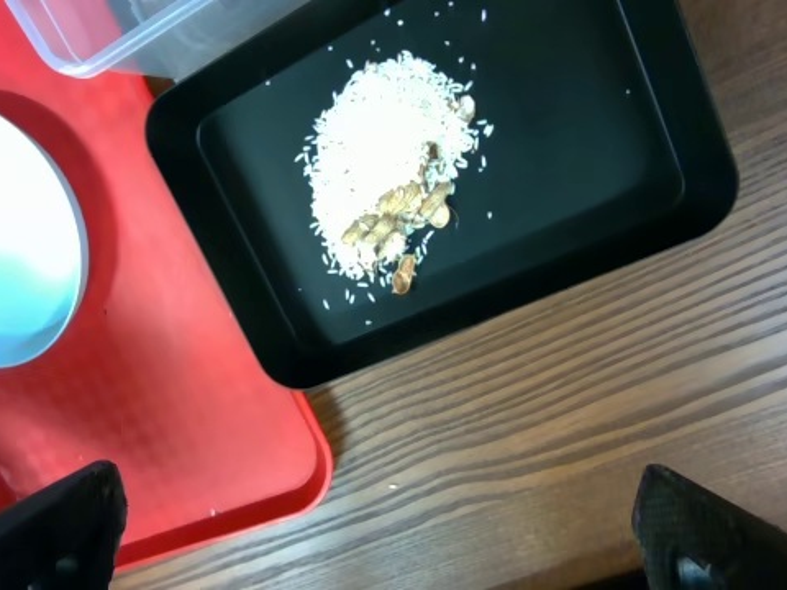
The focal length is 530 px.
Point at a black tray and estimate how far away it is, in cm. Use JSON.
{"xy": [604, 186], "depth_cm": 29.2}
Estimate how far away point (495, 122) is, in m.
0.294
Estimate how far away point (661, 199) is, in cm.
28.9
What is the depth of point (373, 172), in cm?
30.8
